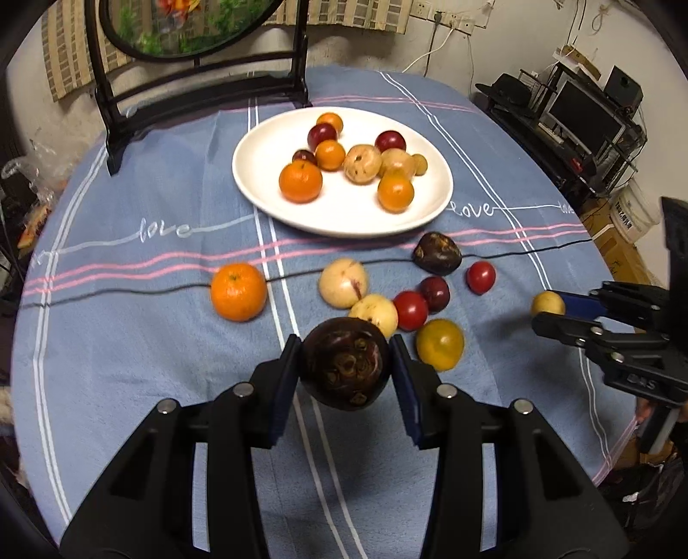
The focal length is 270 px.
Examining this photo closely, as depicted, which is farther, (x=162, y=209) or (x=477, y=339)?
(x=162, y=209)

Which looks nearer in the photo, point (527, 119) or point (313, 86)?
point (313, 86)

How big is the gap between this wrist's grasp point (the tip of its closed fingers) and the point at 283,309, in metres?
0.097

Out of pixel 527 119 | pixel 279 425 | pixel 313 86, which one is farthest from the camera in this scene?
pixel 527 119

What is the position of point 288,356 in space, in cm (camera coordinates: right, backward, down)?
(-2.2, -10.1, 3.4)

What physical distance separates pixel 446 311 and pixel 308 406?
0.478ft

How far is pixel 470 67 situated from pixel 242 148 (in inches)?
51.36

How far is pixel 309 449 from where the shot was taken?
0.155 metres

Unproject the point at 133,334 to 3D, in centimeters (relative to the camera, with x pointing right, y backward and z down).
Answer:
(-18.4, -17.2, 5.4)

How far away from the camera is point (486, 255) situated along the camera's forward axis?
265mm

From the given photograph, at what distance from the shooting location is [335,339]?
0.108m

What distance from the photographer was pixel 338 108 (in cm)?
34.2

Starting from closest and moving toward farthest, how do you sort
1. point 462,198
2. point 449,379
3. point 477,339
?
point 449,379 → point 477,339 → point 462,198

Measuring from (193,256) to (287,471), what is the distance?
0.201 m

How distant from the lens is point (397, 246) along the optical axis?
25.8 cm

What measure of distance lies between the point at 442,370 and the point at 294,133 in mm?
333

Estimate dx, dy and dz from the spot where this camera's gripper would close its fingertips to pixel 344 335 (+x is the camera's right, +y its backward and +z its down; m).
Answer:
(0.001, 0.021, -0.008)

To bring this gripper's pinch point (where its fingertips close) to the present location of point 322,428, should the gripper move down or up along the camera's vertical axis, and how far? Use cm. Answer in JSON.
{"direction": "down", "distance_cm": 7.7}

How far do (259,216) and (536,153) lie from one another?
1112 millimetres

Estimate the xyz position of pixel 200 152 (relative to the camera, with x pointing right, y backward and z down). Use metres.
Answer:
(-0.195, -0.296, -0.164)

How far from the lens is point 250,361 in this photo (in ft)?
0.609

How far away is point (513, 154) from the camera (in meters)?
0.394

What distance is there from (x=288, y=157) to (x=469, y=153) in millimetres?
285

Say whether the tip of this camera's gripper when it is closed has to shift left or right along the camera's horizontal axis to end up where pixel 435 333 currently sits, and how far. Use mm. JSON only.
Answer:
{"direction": "right", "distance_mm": 68}

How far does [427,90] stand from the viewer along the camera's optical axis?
478 mm

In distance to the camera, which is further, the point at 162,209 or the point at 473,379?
the point at 162,209

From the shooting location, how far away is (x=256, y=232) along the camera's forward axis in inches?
9.56
